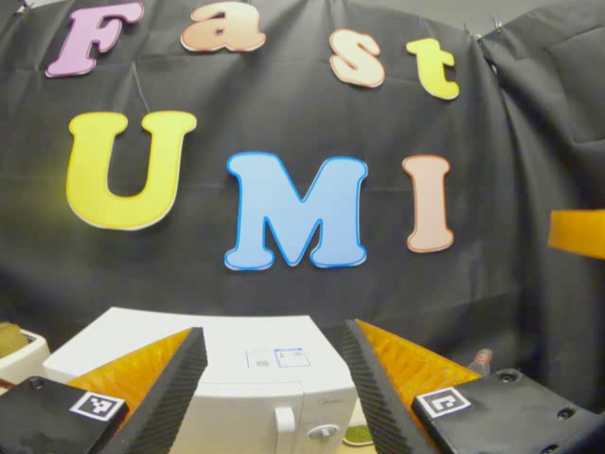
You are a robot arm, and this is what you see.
[INFO] camera depth of the spot at (150,140): 65.7 cm
[INFO] distance between the spot at (287,366) and the spot at (39,176): 75.6 cm
[INFO] the spot at (159,148) observed depth: 65.5 cm
[INFO] est. distance the spot at (159,148) to the spot at (115,246): 29.3 cm
[INFO] point-to-point distance the spot at (469,352)–the spot at (294,220): 76.3 cm
[INFO] the spot at (287,366) depth (from camera): 39.9 cm
